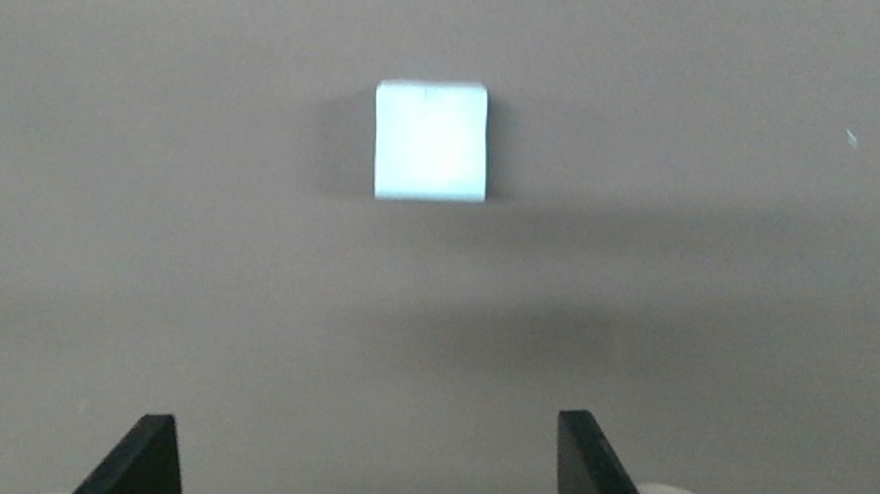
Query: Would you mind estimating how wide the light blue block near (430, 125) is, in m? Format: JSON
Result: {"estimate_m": 0.060}
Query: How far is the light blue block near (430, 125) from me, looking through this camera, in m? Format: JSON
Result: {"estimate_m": 0.365}
